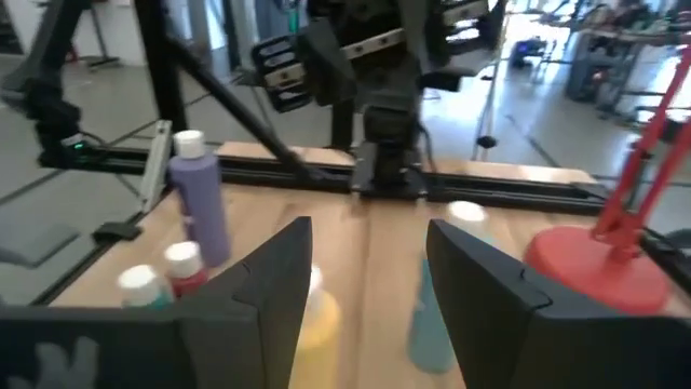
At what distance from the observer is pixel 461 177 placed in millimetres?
620

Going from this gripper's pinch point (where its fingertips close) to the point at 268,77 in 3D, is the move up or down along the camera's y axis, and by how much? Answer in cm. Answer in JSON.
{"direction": "up", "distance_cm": 11.2}

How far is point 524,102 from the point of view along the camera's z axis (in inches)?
169.99

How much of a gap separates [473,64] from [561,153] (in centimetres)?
251.0

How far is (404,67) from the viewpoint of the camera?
286 millimetres

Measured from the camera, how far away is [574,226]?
53.3cm

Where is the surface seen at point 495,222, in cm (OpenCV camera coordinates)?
(23.6, 4.0, 54.1)

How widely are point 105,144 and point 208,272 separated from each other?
0.431 metres

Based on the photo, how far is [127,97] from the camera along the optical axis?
3.864 meters

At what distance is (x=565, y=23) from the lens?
14.699 feet

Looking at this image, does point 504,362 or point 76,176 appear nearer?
point 504,362

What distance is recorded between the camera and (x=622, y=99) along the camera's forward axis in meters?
3.923

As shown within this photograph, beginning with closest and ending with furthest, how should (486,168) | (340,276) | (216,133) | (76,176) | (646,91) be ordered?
(340,276)
(486,168)
(76,176)
(216,133)
(646,91)

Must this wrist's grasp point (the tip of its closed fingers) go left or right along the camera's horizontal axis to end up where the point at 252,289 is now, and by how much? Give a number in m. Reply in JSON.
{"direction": "left", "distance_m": 0.027}

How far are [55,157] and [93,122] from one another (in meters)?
3.126

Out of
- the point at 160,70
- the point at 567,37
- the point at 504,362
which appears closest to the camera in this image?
the point at 504,362

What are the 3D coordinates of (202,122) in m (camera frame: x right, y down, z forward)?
(-1.260, -0.659, 3.141)

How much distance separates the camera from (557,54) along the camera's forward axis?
479.1cm

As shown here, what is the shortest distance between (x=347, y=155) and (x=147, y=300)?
496 mm

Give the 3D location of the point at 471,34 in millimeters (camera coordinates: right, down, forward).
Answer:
(101, -127, 273)

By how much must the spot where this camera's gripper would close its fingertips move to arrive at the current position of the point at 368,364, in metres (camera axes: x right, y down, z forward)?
(0.014, 0.138, 0.216)

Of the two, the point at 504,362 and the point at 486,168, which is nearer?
the point at 504,362

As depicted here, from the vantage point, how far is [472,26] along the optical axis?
26.8 cm

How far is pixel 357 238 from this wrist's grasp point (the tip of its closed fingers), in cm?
38.6

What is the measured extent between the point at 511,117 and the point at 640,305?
3861mm

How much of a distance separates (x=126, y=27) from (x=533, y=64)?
18.525ft

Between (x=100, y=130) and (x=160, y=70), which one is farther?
(x=100, y=130)
